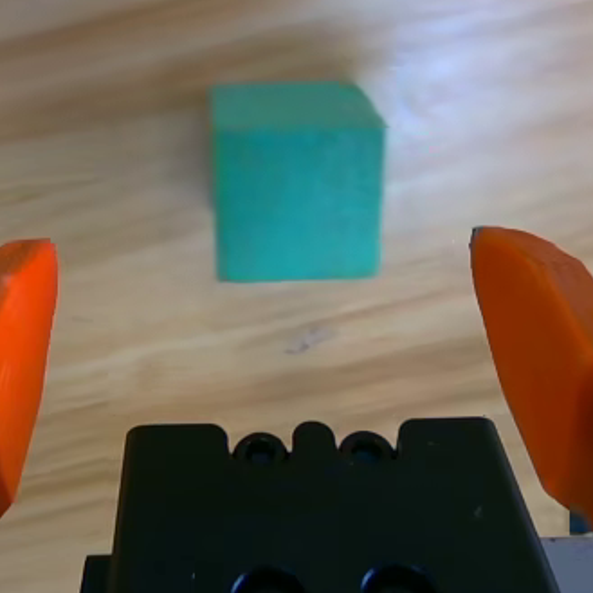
Input: In the real world, how wide is the green cube? Answer in a sentence.
Output: Measured across, the green cube comes to 3.9 cm.
Input: How far does the camera sit from the green cube? Answer in a sentence.
Output: The green cube appears at a camera distance of 16.3 cm.
